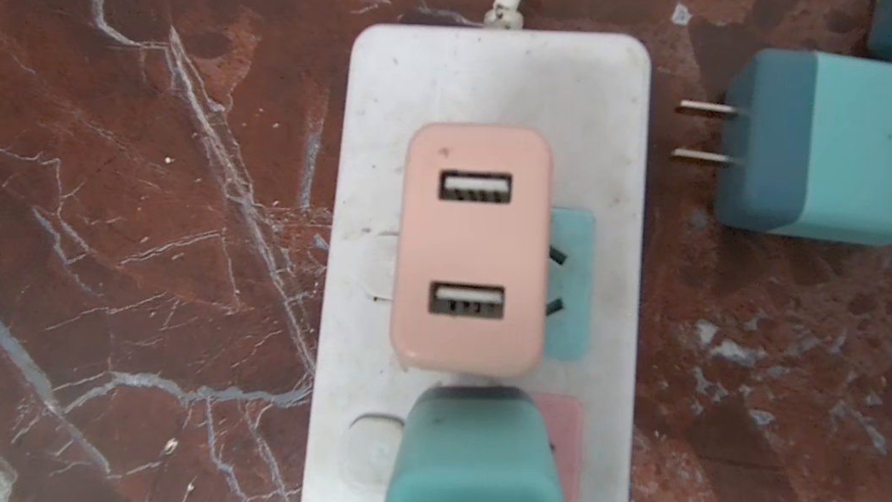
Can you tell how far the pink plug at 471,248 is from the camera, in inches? 3.8 in, roughly.
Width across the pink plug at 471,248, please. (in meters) About 0.025 m across.
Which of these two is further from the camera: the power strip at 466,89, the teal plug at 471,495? The power strip is more distant.
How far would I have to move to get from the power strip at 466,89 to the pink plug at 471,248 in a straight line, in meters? My estimate is 0.061 m.
